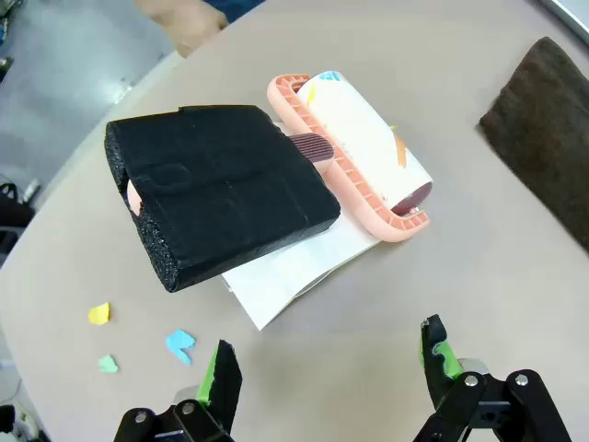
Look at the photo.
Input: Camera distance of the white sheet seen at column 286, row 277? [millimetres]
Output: 186 millimetres from the camera.
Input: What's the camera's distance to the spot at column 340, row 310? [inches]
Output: Looks like 9.2 inches.
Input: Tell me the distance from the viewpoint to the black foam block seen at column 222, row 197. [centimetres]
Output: Maybe 12.8 centimetres.
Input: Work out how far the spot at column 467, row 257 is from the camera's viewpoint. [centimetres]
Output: Looks like 22.4 centimetres.
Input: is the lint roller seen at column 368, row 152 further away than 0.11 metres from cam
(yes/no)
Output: Yes.
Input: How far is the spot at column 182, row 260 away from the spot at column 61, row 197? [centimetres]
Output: 30.2 centimetres or so.
